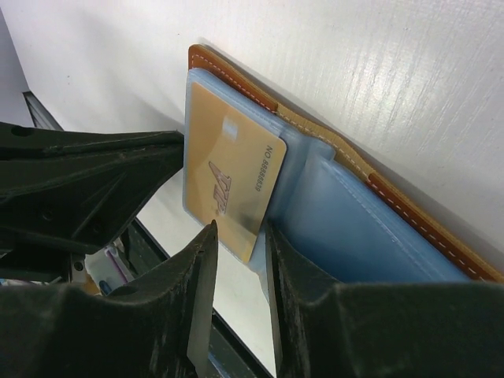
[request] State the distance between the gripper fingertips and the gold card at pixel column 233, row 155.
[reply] 3.8 cm
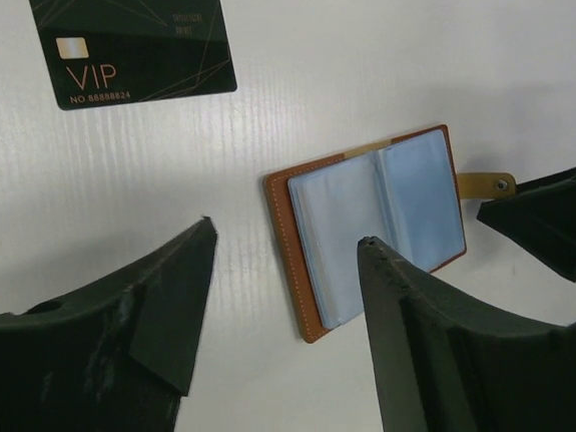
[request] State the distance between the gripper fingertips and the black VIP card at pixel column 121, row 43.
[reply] 12.1 cm
